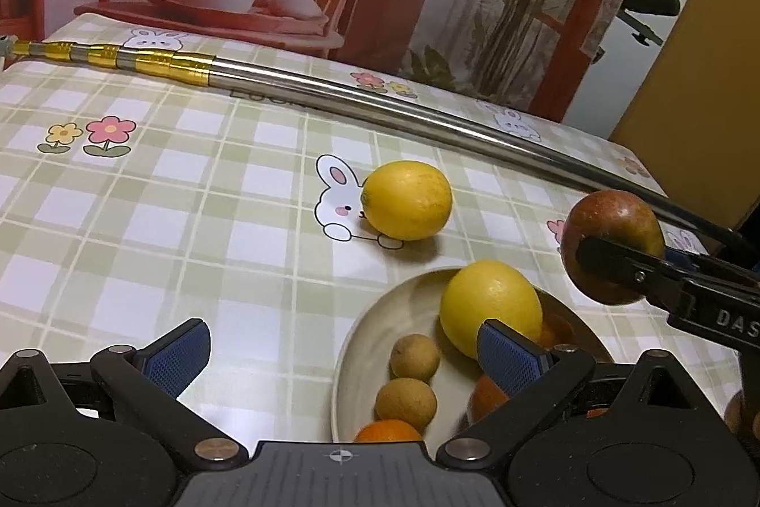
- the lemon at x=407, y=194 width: 2.4 inches.
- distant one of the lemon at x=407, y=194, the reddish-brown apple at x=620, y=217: The lemon.
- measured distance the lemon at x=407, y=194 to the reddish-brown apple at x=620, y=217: 5.2 inches.
